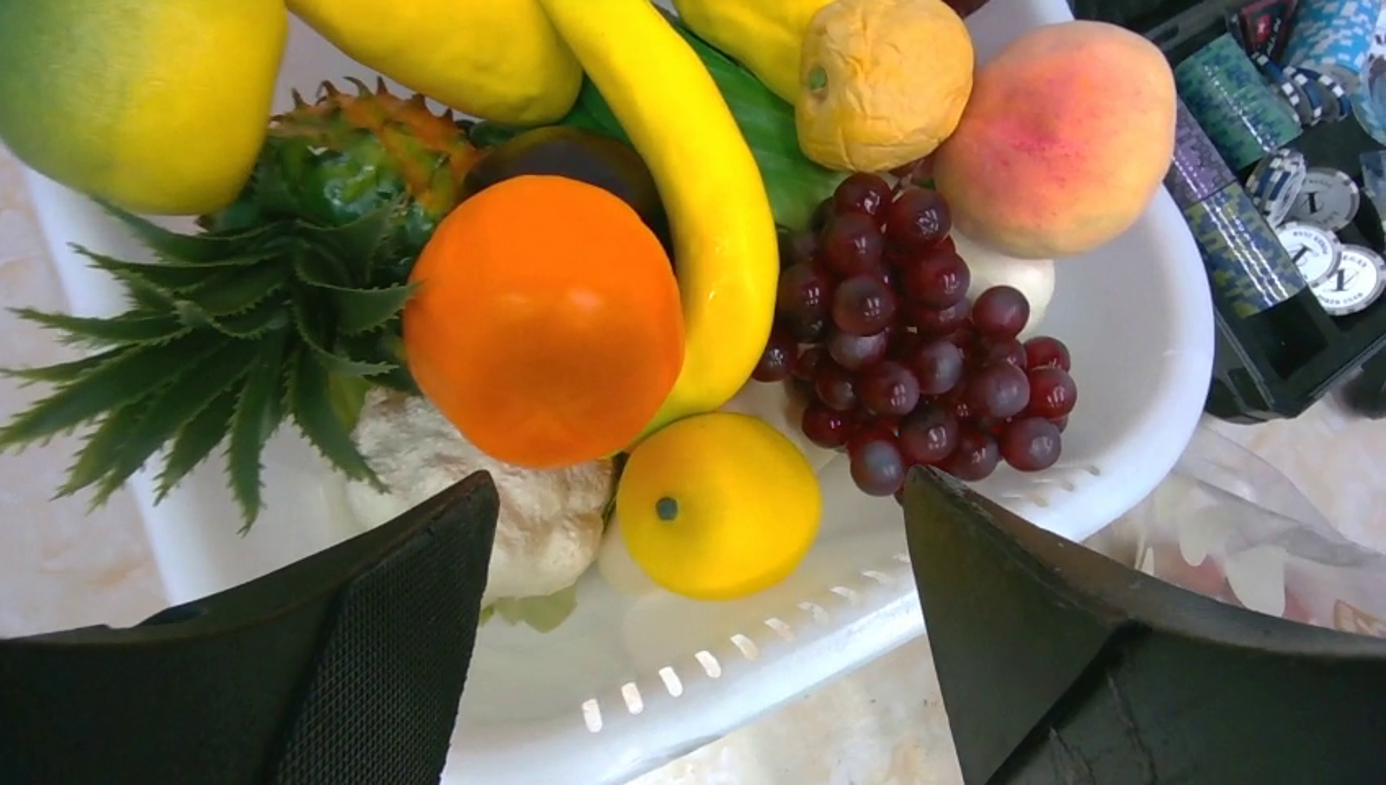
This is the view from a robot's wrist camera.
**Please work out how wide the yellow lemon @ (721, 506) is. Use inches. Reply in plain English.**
The breadth of the yellow lemon @ (721, 506) is about 2.6 in.

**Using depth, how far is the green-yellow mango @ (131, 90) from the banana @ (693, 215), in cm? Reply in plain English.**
Straight-line distance, the green-yellow mango @ (131, 90) to the banana @ (693, 215): 14.0 cm.

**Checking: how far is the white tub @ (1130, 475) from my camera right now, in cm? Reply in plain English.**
Looking through the camera, the white tub @ (1130, 475) is about 23.2 cm away.

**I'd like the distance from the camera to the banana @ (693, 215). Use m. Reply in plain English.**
The banana @ (693, 215) lies at roughly 0.221 m from the camera.

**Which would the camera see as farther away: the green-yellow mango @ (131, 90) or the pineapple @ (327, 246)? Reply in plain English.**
When the green-yellow mango @ (131, 90) and the pineapple @ (327, 246) are compared by camera distance, the farther is the pineapple.

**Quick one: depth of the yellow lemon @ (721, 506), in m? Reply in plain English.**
The depth of the yellow lemon @ (721, 506) is 0.208 m.

